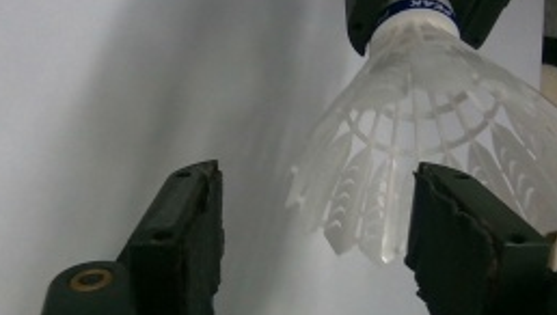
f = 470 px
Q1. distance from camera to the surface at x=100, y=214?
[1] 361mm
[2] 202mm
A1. [2]

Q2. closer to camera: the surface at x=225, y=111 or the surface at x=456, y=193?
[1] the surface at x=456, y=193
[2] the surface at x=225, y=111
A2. [1]

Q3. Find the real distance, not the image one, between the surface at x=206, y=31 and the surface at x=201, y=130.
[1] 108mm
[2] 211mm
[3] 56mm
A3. [3]

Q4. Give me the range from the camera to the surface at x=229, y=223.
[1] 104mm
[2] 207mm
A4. [2]

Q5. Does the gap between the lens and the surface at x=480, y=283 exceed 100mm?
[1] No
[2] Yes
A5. [1]

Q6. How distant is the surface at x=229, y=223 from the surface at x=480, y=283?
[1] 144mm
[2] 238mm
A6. [1]

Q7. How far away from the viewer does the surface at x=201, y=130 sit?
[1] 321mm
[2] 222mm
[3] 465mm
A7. [2]

